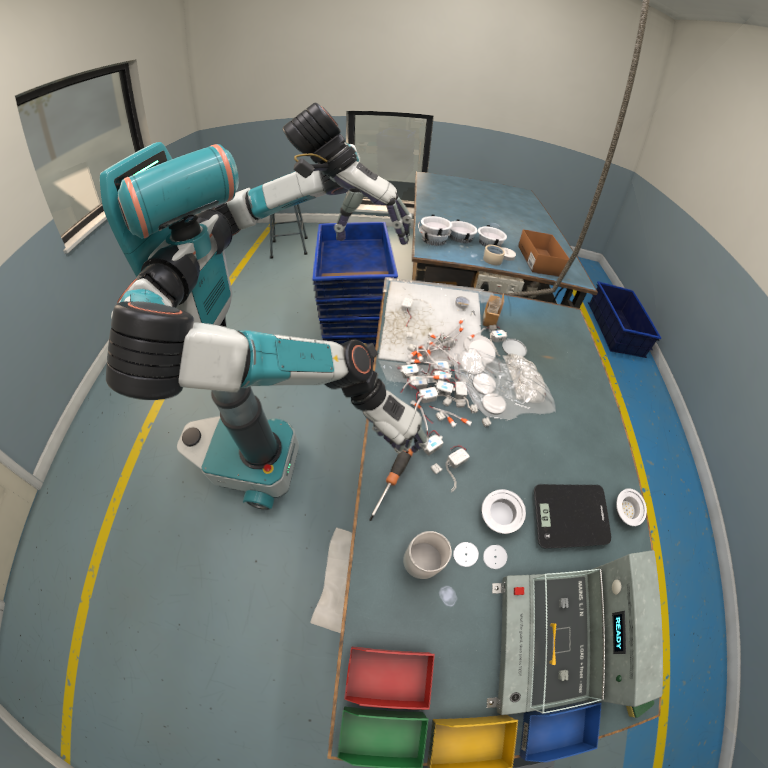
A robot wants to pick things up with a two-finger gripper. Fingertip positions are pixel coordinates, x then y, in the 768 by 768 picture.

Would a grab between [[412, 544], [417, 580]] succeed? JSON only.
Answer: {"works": true}

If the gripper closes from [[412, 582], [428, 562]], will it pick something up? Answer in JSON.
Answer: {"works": true}

